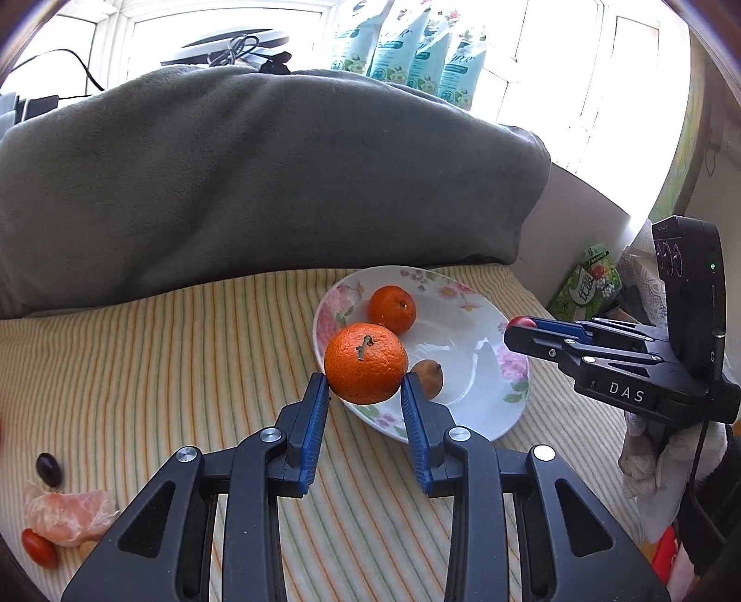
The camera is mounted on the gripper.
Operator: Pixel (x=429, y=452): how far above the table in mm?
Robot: 102 mm
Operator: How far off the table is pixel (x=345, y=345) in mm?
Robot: 87 mm
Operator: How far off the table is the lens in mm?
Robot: 176 mm
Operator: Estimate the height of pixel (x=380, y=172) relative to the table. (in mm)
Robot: 108 mm
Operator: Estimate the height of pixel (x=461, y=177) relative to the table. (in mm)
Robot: 115 mm
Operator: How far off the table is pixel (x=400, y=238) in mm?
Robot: 40 mm
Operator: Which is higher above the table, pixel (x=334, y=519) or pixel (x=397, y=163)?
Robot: pixel (x=397, y=163)
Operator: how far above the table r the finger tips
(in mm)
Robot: 63 mm
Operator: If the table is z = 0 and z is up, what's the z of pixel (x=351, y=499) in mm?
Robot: 0 mm
